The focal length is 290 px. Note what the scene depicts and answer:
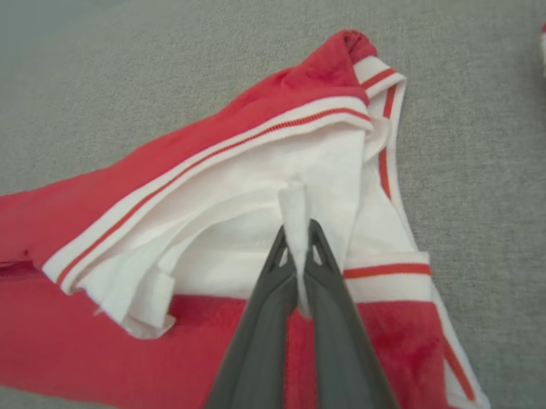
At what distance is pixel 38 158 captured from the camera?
0.229m

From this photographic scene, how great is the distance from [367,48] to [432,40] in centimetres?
4.3

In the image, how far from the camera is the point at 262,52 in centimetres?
18.6

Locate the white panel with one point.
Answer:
(298, 222)

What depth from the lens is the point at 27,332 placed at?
0.538 ft

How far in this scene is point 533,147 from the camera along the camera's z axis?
108 mm

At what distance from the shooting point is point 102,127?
0.212 meters

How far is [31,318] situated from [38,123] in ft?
0.565

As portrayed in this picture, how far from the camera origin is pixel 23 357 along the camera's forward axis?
0.529ft

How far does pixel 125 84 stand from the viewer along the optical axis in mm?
225

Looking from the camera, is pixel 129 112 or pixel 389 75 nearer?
pixel 389 75

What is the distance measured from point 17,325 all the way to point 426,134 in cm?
24.3

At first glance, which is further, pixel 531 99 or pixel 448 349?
pixel 531 99

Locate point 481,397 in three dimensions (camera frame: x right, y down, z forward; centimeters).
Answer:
(6.7, 6.3, 8.7)

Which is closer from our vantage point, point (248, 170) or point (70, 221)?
point (248, 170)

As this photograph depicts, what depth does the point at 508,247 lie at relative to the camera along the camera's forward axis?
3.91 inches

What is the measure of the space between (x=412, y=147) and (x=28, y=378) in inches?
9.07

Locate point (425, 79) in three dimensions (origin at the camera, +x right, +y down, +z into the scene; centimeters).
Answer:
(7.5, -6.2, 13.8)

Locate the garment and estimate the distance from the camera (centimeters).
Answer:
[90, 323], 14.8 centimeters
